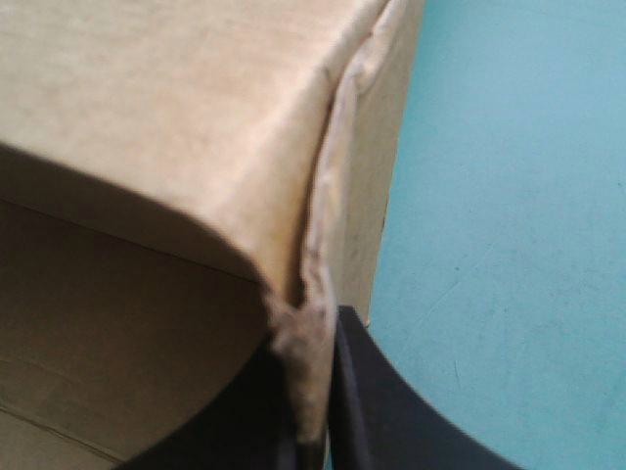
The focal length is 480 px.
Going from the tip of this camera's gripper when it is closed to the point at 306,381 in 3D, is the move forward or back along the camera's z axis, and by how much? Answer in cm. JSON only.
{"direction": "back", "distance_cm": 3.1}

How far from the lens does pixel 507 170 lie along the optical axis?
30.1 cm

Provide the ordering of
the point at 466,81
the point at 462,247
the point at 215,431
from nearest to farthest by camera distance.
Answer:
the point at 215,431 → the point at 462,247 → the point at 466,81

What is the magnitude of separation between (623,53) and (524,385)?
278 mm

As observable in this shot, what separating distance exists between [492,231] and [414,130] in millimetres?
89

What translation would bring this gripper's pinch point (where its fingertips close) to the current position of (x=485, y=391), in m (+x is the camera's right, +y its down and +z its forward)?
(0.079, 0.050, 0.101)

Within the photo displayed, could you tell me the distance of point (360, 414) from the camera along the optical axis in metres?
0.073

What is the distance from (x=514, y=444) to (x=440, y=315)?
0.063 meters

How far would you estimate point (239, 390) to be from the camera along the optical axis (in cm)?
8.0

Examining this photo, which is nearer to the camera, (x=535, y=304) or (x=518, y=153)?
(x=535, y=304)

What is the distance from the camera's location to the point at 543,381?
0.226 metres

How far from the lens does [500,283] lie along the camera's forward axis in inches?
10.07

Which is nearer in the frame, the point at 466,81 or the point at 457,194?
the point at 457,194

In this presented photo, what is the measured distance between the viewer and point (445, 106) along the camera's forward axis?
338 mm

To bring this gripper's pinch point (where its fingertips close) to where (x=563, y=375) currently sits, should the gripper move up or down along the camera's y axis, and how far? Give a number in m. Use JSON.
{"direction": "down", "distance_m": 0.044}

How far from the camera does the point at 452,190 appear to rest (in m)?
0.293

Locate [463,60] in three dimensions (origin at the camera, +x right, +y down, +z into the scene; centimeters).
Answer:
(11.4, -11.5, 36.7)

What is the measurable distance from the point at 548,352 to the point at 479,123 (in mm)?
156

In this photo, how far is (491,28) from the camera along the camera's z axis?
0.388 m

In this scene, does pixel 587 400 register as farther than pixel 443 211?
No

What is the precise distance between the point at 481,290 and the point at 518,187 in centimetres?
7.7

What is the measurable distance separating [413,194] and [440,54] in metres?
0.141

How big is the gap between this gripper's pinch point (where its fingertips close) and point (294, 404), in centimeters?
4.5

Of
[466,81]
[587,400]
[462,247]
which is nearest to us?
[587,400]

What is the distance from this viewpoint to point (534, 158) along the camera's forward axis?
306 millimetres

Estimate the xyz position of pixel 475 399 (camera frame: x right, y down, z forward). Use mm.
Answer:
(75, 85, 222)

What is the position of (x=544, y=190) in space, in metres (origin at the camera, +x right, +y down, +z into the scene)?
(0.139, -0.013, 0.290)
